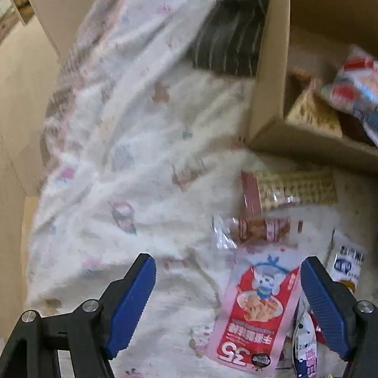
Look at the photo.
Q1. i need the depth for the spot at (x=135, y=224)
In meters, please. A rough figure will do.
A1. 0.19 meters

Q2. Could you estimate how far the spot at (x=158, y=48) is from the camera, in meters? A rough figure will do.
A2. 0.25 meters

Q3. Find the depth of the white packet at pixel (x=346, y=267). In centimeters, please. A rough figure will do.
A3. 16 centimeters

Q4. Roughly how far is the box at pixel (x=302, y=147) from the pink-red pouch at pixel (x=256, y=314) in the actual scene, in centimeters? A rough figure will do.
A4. 14 centimeters

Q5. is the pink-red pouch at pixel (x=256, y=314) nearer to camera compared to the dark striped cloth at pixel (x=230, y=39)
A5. Yes

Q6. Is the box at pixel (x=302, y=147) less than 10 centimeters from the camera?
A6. No

